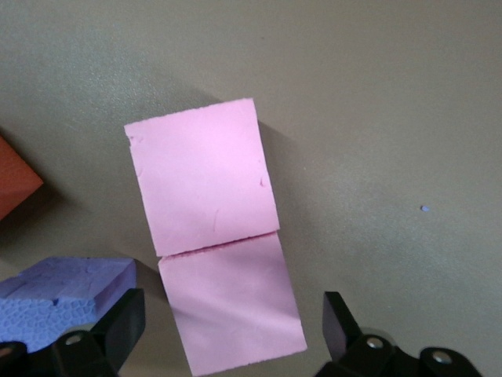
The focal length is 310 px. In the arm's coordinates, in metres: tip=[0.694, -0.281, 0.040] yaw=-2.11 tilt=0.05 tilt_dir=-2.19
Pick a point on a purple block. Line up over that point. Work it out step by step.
Purple block: at (61, 294)
Going straight down, the gripper lands at: (234, 306)
Error right in the image ≈ -0.085 m
Error up in the image ≈ 0.014 m
Image right, in the arm's axes = (cos(yaw), sin(yaw)) = (cos(-2.11), sin(-2.11)) = (-0.513, -0.858)
Image up, in the arm's axes = (-sin(yaw), cos(yaw)) = (0.858, -0.513)
Move = error right * image right + error up * image up = -0.085 * (-0.513, -0.858) + 0.014 * (0.858, -0.513) = (0.056, 0.066) m
Target = tip + move = (0.694, -0.281) + (0.056, 0.066) = (0.750, -0.215) m
Distance to move = sqrt(0.056^2 + 0.066^2) = 0.087 m
Already lined up (within 0.02 m)? 0.087 >= 0.02, so no
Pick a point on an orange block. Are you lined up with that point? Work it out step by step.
Orange block: at (20, 181)
Going straight down, the gripper lands at: (234, 306)
Error right in the image ≈ -0.125 m
Error up in the image ≈ 0.069 m
Image right, in the arm's axes = (cos(yaw), sin(yaw)) = (cos(-2.11), sin(-2.11)) = (-0.513, -0.858)
Image up, in the arm's axes = (-sin(yaw), cos(yaw)) = (0.858, -0.513)
Move = error right * image right + error up * image up = -0.125 * (-0.513, -0.858) + 0.069 * (0.858, -0.513) = (0.123, 0.072) m
Target = tip + move = (0.694, -0.281) + (0.123, 0.072) = (0.817, -0.209) m
Distance to move = sqrt(0.123^2 + 0.072^2) = 0.143 m
Lined up (within 0.02 m)? 0.143 >= 0.02, so no
